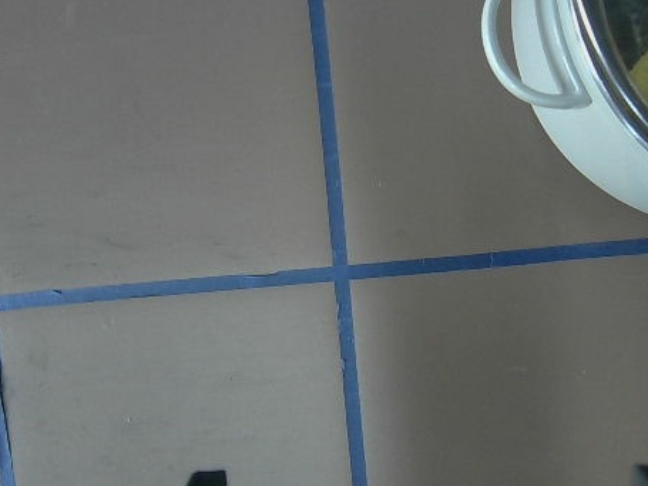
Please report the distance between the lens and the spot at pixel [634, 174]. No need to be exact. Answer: about 30cm
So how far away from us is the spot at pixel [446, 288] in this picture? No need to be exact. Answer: about 42cm
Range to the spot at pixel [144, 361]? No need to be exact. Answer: about 45cm
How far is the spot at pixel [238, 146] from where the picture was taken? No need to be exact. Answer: about 43cm
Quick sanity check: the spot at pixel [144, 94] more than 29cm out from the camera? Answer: yes
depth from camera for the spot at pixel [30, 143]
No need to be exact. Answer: about 45cm
